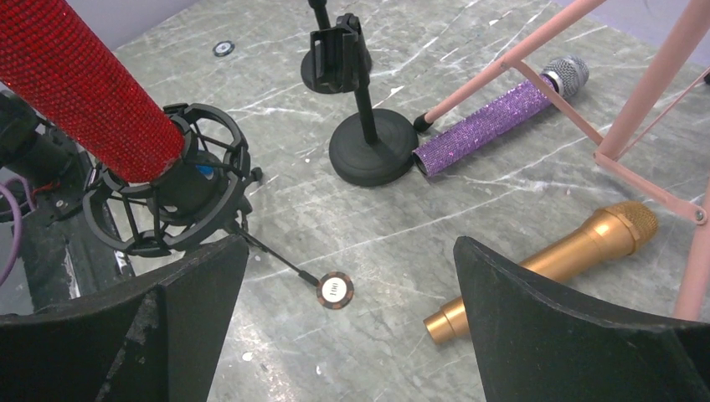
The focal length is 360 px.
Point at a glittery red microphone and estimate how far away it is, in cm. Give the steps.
Location: (63, 71)
Edge pixels: (46, 118), (115, 57)
Apparent size = √((115 - 46)² + (118 - 57)²) = 92 px
Physical size ≈ 3.8 cm
Depth = focal length · physical size / apparent size = 360 · 3.8 / 92 = 14.9 cm
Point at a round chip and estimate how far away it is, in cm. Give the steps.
Location: (336, 289)
Edge pixels: (316, 291), (353, 291)
Apparent size = 353 - 316 = 37 px
Physical size ≈ 4.0 cm
Depth = focal length · physical size / apparent size = 360 · 4.0 / 37 = 38.9 cm
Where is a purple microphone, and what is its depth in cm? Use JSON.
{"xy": [523, 100], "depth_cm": 42.5}
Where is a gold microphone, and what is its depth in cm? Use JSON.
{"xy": [619, 228], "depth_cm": 32.5}
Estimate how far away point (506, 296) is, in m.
0.096
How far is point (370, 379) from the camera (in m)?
0.340
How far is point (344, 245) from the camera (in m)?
0.412
